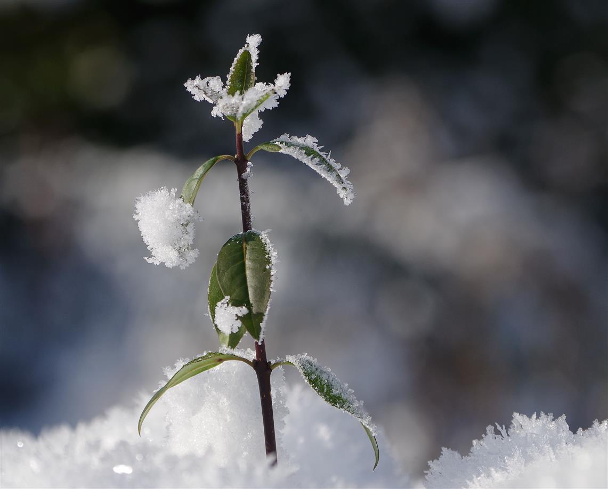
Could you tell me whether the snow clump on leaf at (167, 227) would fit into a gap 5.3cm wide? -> yes
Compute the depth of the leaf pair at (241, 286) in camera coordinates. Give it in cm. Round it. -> ~24cm
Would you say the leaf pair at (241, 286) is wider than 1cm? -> yes
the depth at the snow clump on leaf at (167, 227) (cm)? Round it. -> ~26cm
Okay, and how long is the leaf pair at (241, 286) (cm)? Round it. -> ~4cm
